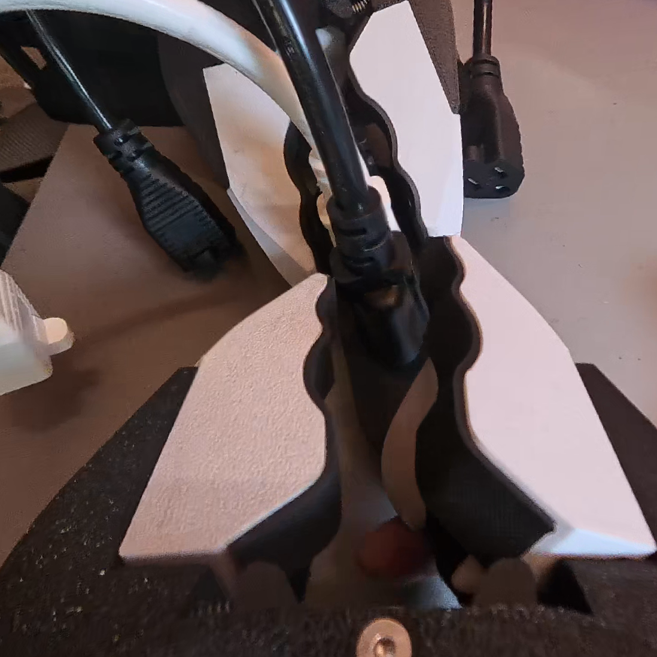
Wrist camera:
**Question:** what's the gap in depth from the spot at pixel x=191, y=267 to the spot at pixel x=26, y=192
[a] 15.2 inches
[b] 8.4 inches
**Answer:** [b] 8.4 inches

**Question:** what's the gap in depth from the spot at pixel x=356, y=251 to the spot at pixel x=128, y=256
[a] 5.4 inches
[b] 10.7 inches
**Answer:** [a] 5.4 inches

**Question:** what's the gap in depth from the spot at pixel x=280, y=537 to the spot at pixel x=450, y=551
[a] 2.5 inches
[b] 4.5 inches
**Answer:** [a] 2.5 inches

**Question:** please estimate depth for the spot at pixel x=399, y=486
[a] 5.2 inches
[b] 11.2 inches
**Answer:** [a] 5.2 inches

